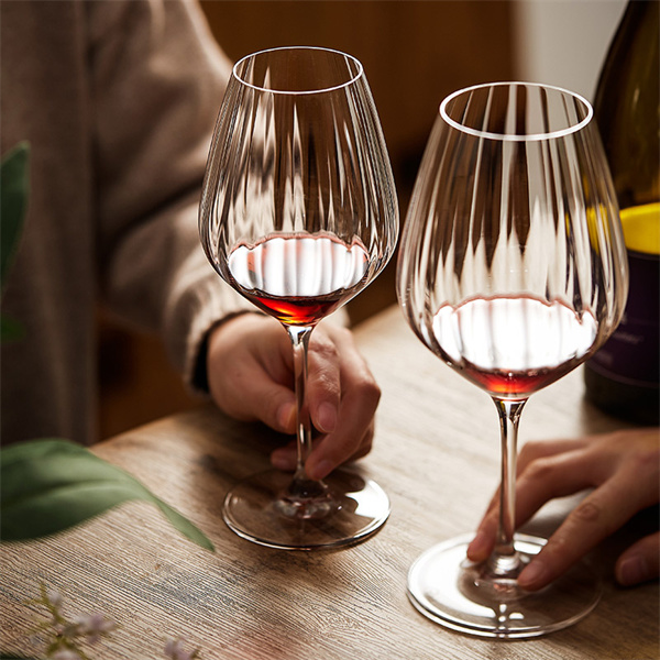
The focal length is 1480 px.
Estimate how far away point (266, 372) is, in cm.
83.5
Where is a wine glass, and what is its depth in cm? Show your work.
Pixel: (512, 307)
Edge pixels: (498, 637), (520, 83)
Size in pixels = sqrt((520 - 498)^2 + (637 - 83)^2) = 554 px
Real size: about 23.5 cm
Depth = focal length * real size / size in pixels = 1480 * 23.5 / 554 = 62.8 cm
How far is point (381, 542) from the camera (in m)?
0.732
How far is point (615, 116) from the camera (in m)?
0.928
